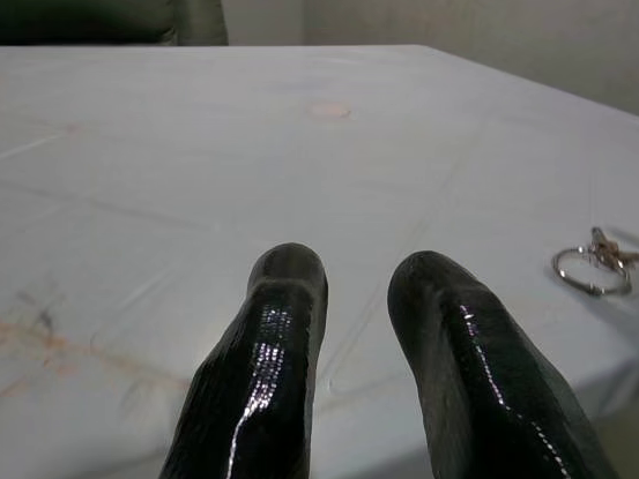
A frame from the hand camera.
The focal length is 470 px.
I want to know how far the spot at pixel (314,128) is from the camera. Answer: 474 mm
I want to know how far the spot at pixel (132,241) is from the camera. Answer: 286 mm
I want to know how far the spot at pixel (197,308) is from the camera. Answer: 239 mm
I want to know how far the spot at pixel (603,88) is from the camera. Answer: 807 mm
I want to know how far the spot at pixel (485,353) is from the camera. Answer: 65 mm
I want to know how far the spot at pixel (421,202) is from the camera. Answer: 351 mm
